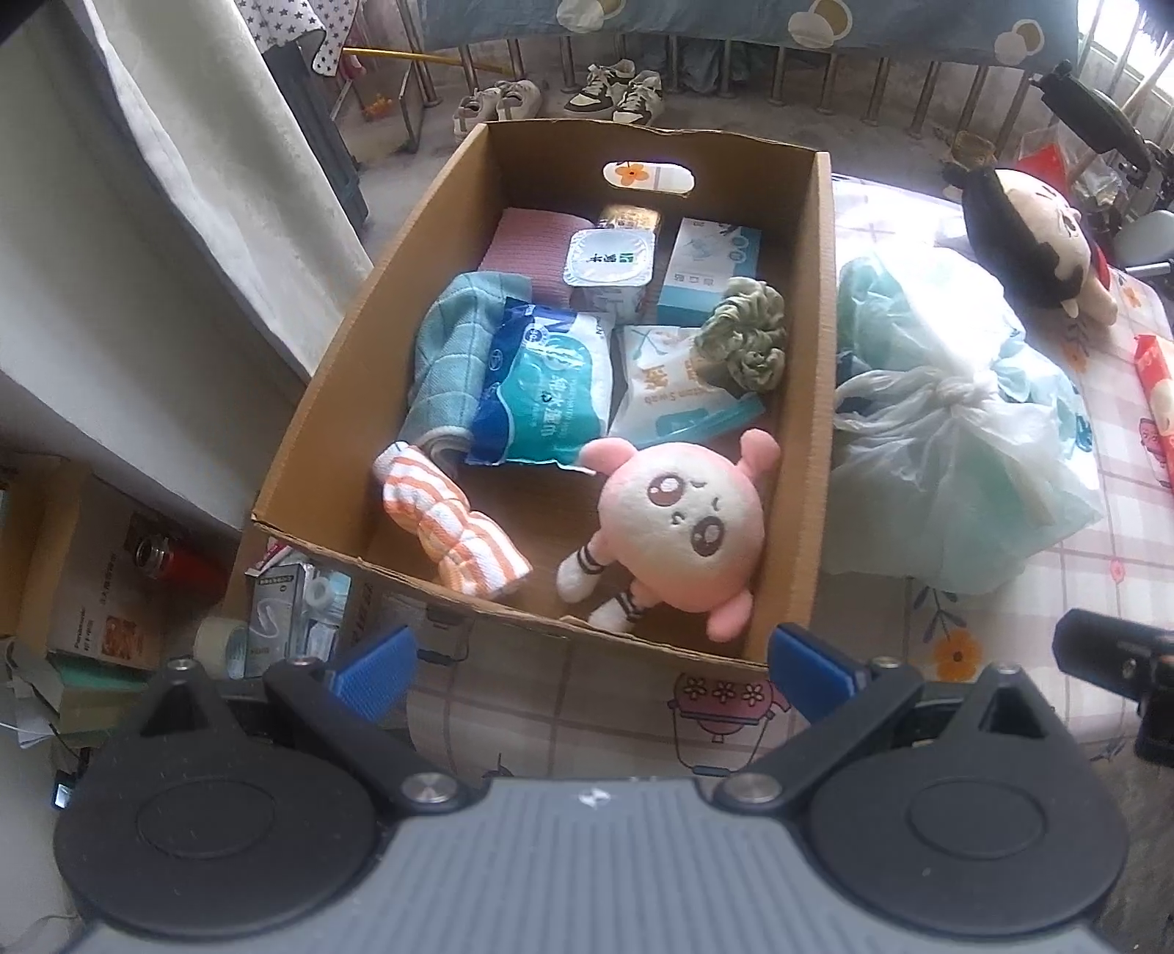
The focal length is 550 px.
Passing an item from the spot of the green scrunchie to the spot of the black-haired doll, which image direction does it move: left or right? right
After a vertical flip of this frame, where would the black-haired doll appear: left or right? right
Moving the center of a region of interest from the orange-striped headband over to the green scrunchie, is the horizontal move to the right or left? right
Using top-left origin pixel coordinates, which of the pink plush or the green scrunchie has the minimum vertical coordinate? the green scrunchie
